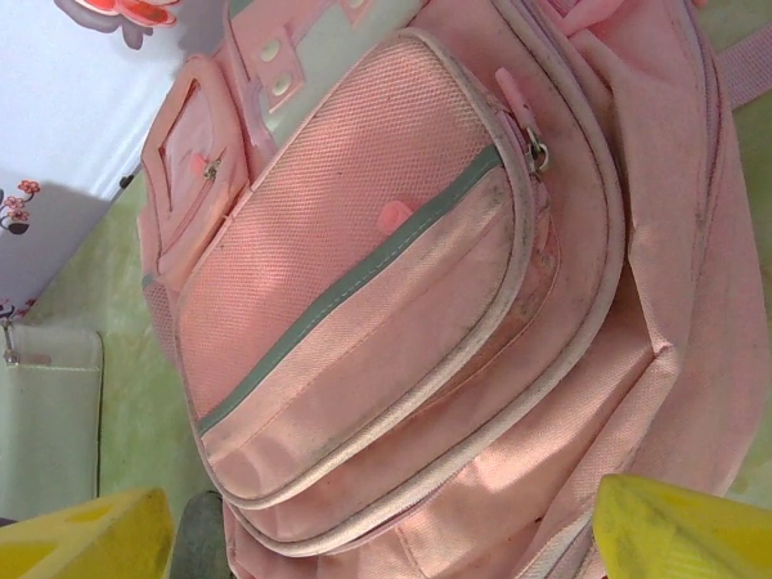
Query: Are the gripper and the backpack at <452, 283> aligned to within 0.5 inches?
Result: No.
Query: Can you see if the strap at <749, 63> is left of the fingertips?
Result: No.
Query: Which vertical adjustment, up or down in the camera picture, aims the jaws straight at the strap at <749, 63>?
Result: Up.
